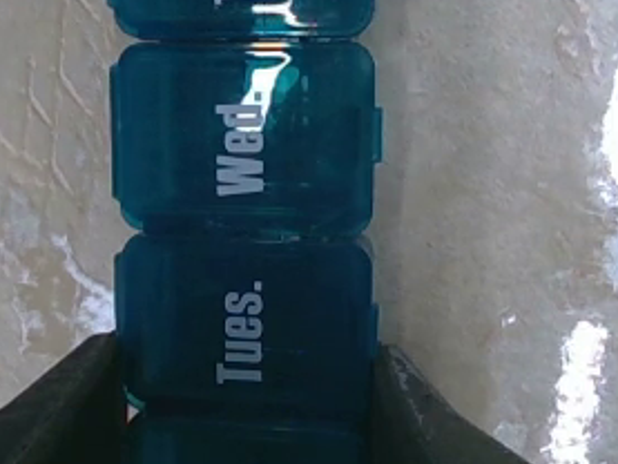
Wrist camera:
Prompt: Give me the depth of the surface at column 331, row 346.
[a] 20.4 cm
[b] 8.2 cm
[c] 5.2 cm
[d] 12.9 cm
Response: [d]

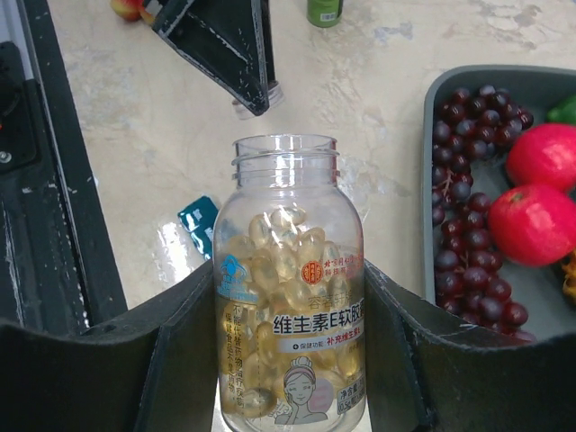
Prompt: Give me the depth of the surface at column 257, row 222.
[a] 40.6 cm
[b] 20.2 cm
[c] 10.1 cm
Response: [c]

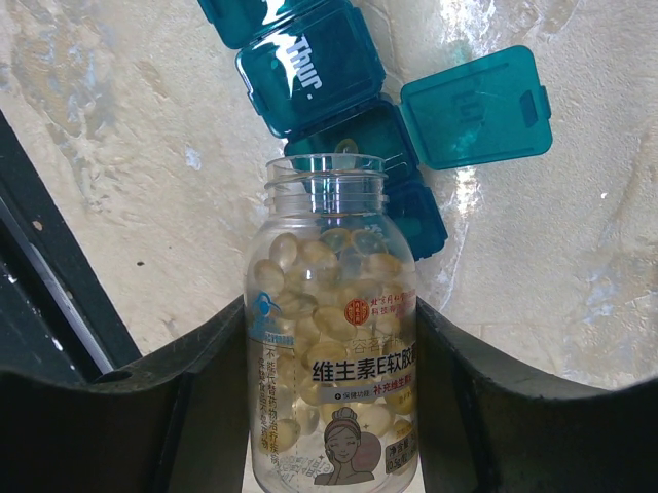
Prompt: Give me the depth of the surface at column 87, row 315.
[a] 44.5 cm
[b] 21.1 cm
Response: [b]

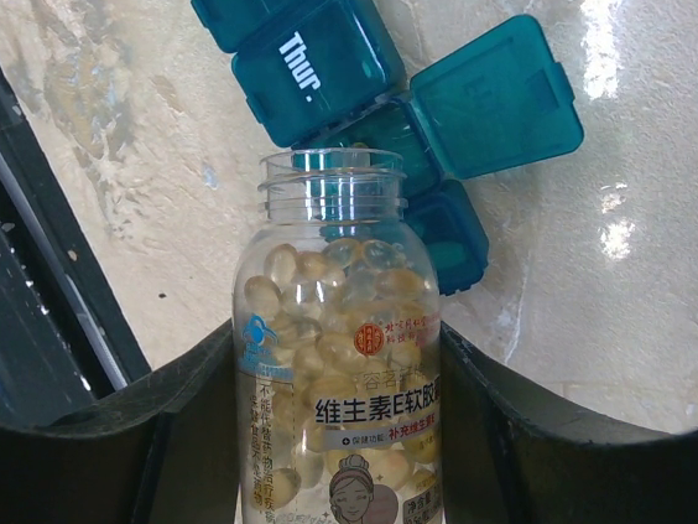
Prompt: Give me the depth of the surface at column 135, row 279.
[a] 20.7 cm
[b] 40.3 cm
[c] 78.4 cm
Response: [a]

